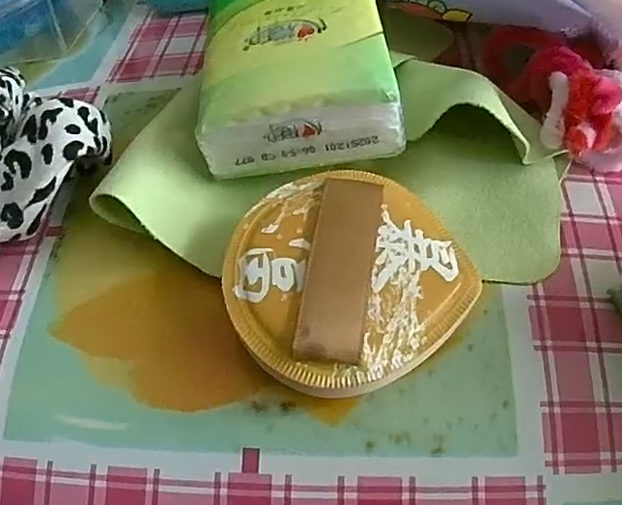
distance camera to the surface at (397, 32) - 0.19 meters
the surface at (612, 346) depth value - 0.12 meters
the surface at (91, 490)–the surface at (607, 162) distance - 0.15 meters
more distant of the surface at (607, 162) / the surface at (91, 490) - the surface at (607, 162)
depth at the surface at (384, 351) - 0.11 meters
